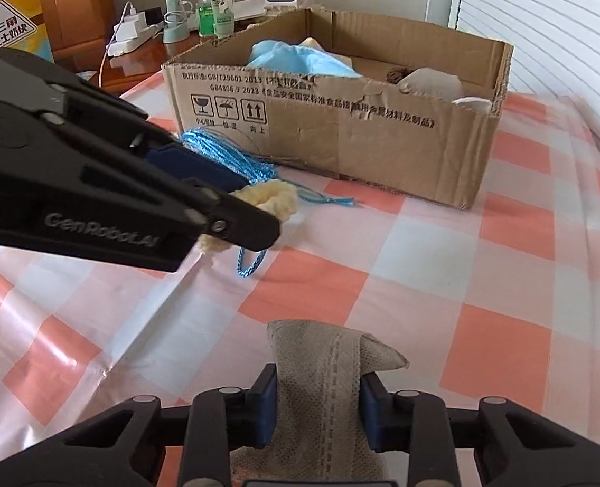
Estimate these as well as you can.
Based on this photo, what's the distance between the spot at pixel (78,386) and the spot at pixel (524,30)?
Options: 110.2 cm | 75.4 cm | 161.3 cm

75.4 cm

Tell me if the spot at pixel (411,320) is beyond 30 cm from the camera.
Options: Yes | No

No

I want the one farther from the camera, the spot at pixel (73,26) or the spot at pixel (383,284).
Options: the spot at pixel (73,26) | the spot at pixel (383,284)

the spot at pixel (73,26)

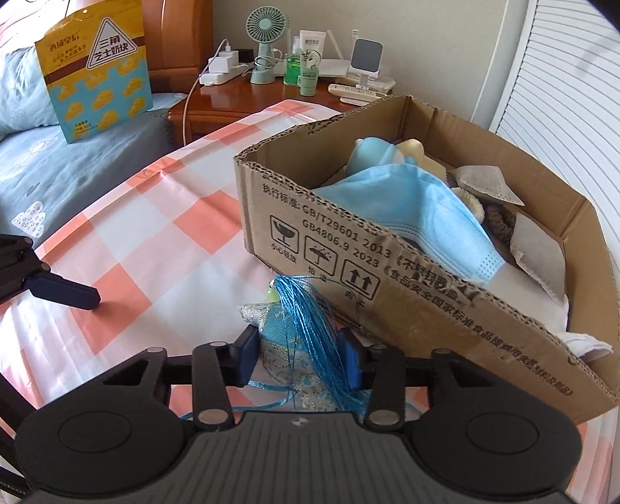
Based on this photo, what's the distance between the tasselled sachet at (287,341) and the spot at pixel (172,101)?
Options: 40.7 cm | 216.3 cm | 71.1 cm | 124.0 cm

71.1 cm

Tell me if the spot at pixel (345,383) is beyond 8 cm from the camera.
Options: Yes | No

Yes

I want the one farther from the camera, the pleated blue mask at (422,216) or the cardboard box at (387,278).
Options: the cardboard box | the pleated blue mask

the pleated blue mask

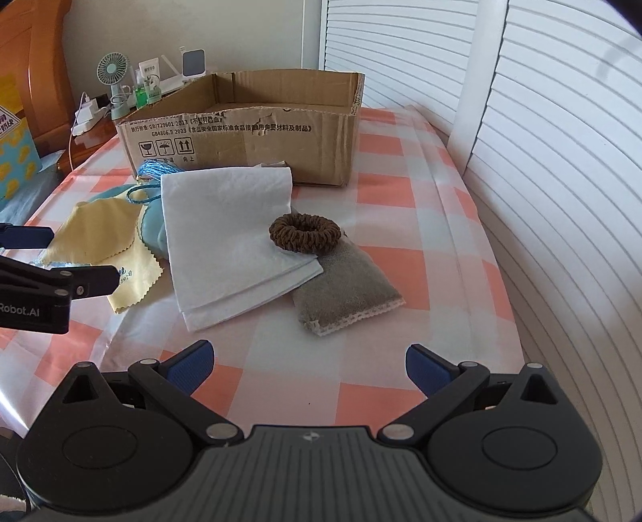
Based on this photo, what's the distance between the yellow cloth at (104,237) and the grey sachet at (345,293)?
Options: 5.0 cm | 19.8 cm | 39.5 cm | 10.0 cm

19.8 cm

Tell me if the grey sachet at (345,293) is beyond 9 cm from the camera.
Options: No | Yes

Yes

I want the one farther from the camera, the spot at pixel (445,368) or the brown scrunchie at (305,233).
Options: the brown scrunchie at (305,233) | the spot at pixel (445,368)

the brown scrunchie at (305,233)

